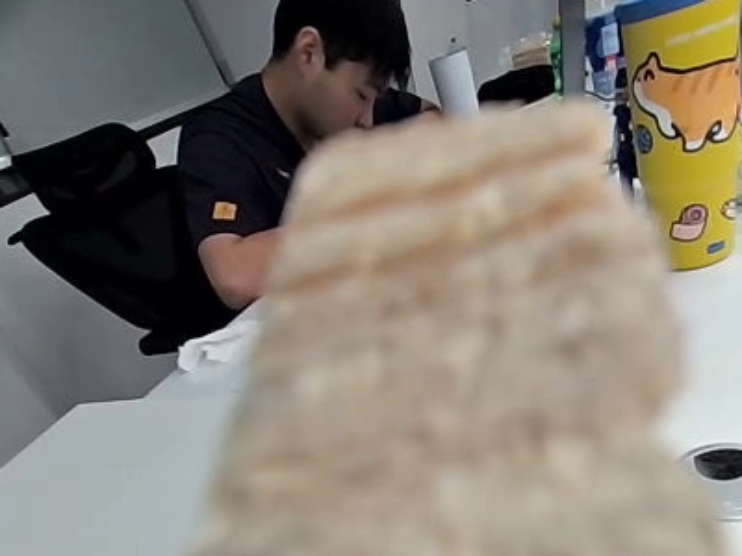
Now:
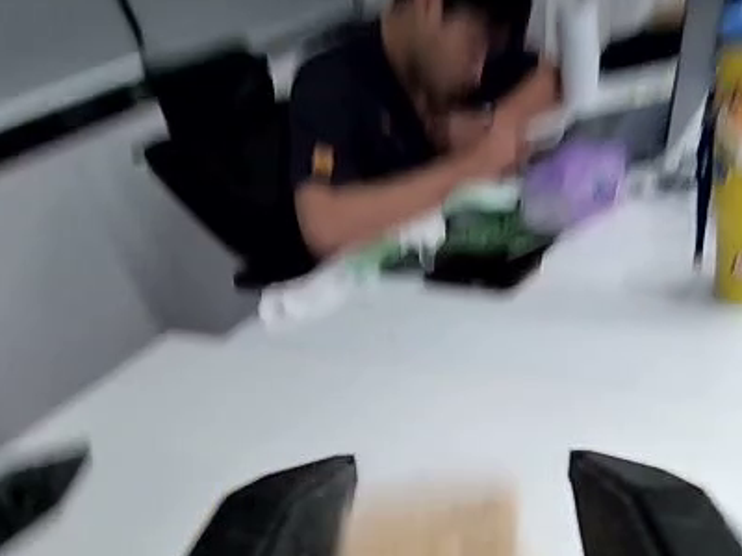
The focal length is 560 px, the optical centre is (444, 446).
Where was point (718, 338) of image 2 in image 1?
[673, 303]
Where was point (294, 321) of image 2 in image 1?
[221, 371]
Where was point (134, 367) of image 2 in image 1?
[43, 450]
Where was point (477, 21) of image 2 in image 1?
[359, 63]
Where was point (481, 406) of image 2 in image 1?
hidden
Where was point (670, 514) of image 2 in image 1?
on the gripper
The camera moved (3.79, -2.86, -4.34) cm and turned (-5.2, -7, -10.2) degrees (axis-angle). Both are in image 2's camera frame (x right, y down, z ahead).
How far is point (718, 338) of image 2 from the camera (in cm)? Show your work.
In image 1: (673, 303)
Lens distortion: small
Without the rotation = (673, 303) rotated by (5.2, 7, 10.2) degrees = (794, 290)
Shift in x = 794 - 718 = 76 px
Pixels from centre = 794 - 444 = 350 px
Depth = (focal length × move right - pixels from centre × move ahead) / shift = (560 × 3.79 - 350 × (-4.34)) / 76 = (2122.4 - (-1519)) / 76 = 3641.4 / 76 = 47.9 cm
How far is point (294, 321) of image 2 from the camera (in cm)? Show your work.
In image 1: (221, 371)
Lens distortion: small
Without the rotation = (221, 371) rotated by (5.2, 7, 10.2) degrees = (314, 291)
Shift in y = 291 - 321 = -30 px
Pixels from centre = 291 - 446 = -155 px
Depth = (focal length × move down - pixels from centre × move ahead) / shift = (560 × (-2.86) - (-155) × (-4.34)) / (-30) = (-1601.6 - 672.7) / (-30) = -2274.3 / (-30) = 75.8 cm
